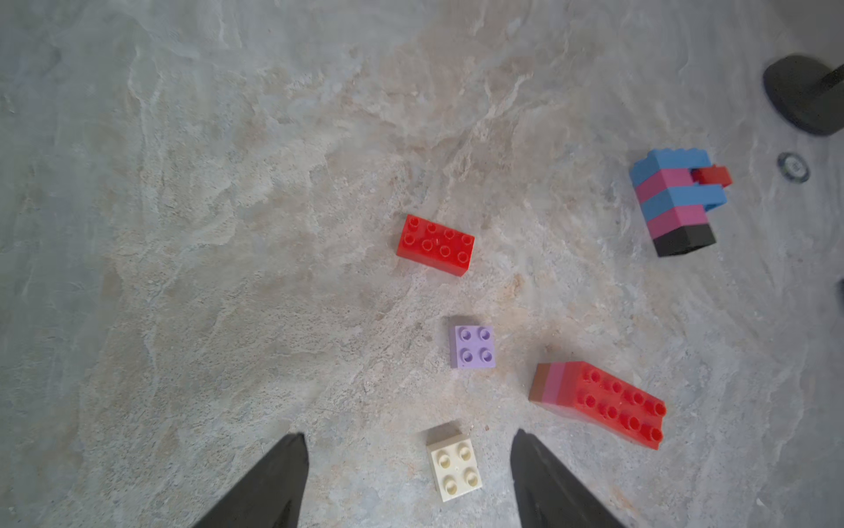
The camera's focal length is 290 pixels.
How far ahead of your fingertips is the pink brick at (666, 178), counting only the way the gripper faces? Answer in mm. Return JSON. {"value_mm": 231}
gripper cam: up or down to line up with the pink brick at (666, 178)? Return JSON. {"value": "up"}
To center the gripper on the pink brick at (666, 178), go left or right? Return JSON. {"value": "right"}
